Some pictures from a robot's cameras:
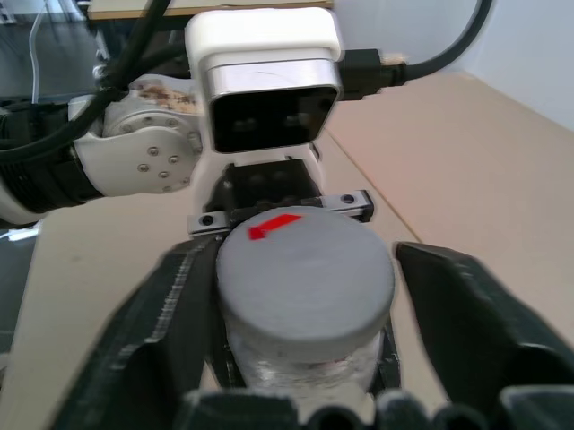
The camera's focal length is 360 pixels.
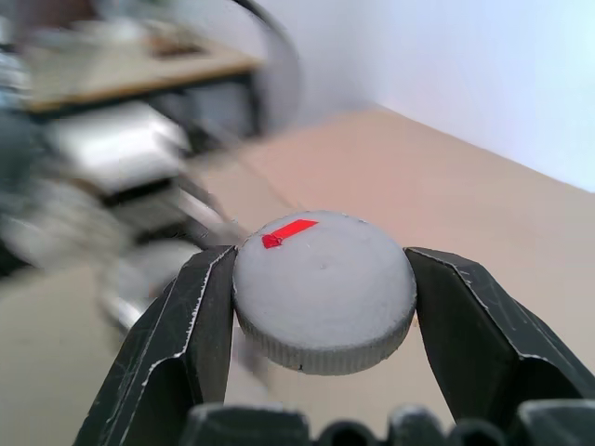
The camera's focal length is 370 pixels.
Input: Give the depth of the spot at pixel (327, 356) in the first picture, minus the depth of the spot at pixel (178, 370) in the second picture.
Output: 2.2 centimetres
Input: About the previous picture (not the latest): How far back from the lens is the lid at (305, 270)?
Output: ~9.3 centimetres
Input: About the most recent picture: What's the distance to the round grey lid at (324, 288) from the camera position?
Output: ~9.2 centimetres
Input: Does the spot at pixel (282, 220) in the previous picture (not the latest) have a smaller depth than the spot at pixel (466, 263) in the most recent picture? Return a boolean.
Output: false
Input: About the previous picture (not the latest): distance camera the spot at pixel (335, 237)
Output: ~10.1 centimetres
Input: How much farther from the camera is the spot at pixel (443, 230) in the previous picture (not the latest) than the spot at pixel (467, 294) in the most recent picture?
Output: 34.0 centimetres
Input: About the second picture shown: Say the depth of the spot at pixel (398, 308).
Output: ~8.7 centimetres
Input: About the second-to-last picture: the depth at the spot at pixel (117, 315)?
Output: ~6.4 centimetres
